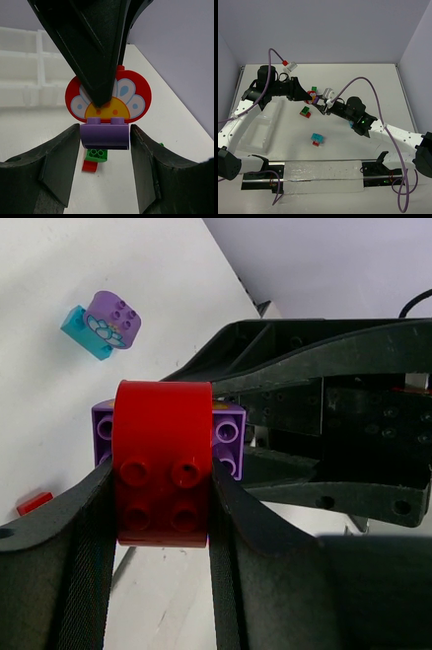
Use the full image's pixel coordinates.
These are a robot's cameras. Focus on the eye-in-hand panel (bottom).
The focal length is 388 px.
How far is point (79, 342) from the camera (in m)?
0.466
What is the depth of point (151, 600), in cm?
47.9
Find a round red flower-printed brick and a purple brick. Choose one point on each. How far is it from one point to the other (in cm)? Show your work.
Round red flower-printed brick: pixel (162, 472), depth ≈ 12.2 cm
Purple brick: pixel (227, 442), depth ≈ 14.9 cm
Offset in the image plane ≈ 2.5 cm
Depth offset = 14.9 - 12.2 = 2.7 cm
Distance = √(offset in the image plane² + depth offset²) = √(2.5² + 2.7²) = 3.7 cm
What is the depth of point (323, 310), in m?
0.771
